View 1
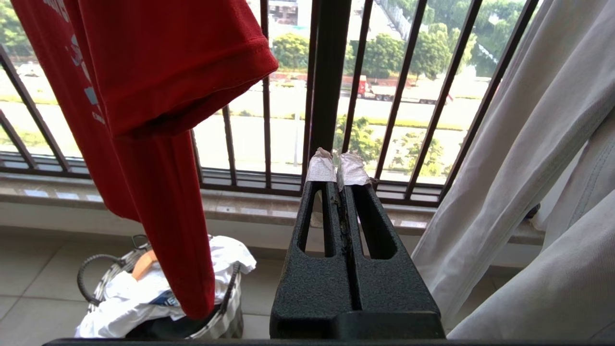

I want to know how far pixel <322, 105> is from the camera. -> The depth is 889 millimeters.
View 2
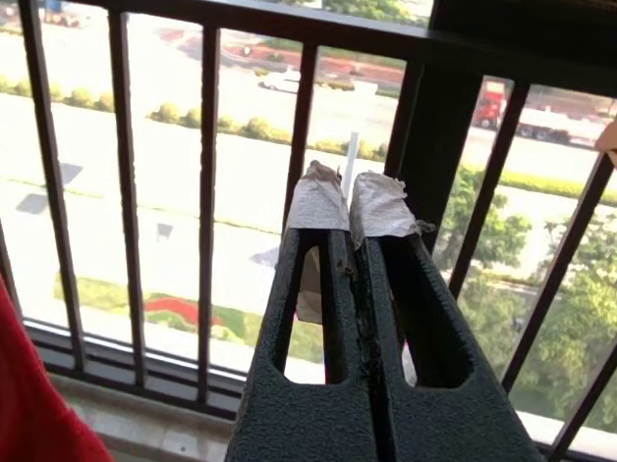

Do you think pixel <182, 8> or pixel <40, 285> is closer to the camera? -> Pixel <182, 8> is closer to the camera.
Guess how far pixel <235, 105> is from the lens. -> It's 850 millimeters away.
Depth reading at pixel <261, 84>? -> 828 millimeters, roughly.
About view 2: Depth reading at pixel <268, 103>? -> Roughly 842 millimeters.
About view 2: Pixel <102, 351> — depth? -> Depth: 1183 millimeters.
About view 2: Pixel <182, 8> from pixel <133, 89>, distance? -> Close to 164 millimeters.
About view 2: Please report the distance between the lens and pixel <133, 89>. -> Around 864 millimeters.
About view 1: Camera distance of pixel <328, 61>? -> 822 millimeters or so.
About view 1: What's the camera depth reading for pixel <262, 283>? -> Somewhere near 1196 millimeters.
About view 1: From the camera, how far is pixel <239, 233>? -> The depth is 1195 millimeters.
